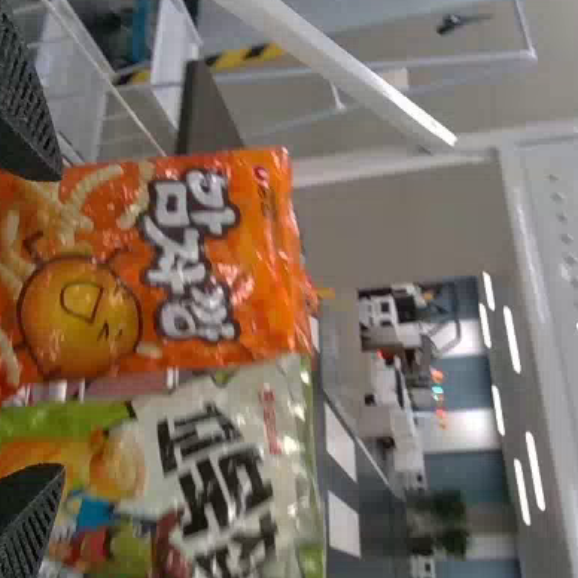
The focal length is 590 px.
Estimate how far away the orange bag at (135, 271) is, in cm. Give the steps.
Physical size ~ 13.6 cm
Edge pixels: (130, 163), (140, 370)
Apparent size = sqrt((140 - 130)**2 + (370 - 163)**2) = 207 px
Distance from the camera = focal length * physical size / apparent size = 590 * 13.6 / 207 = 38.8 cm
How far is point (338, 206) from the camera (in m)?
2.070
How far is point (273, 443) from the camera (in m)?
0.346
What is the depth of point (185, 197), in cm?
38.8
